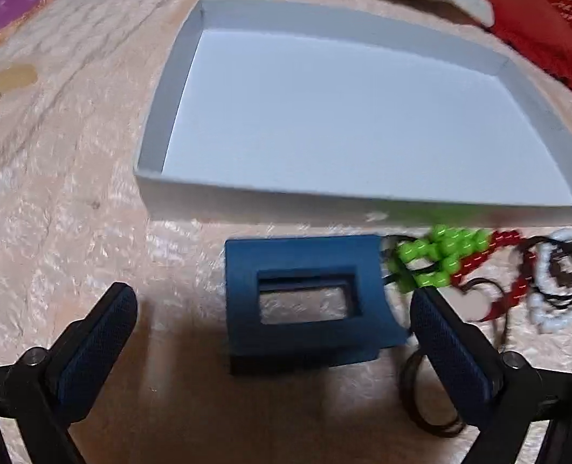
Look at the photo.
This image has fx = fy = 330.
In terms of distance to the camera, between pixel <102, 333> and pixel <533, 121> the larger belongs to pixel <533, 121>.
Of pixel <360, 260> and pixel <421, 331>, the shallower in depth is pixel <421, 331>.
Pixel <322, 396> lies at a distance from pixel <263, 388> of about 0.02 meters.
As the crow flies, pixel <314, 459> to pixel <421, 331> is 0.07 meters.
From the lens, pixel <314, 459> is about 0.11 meters away.
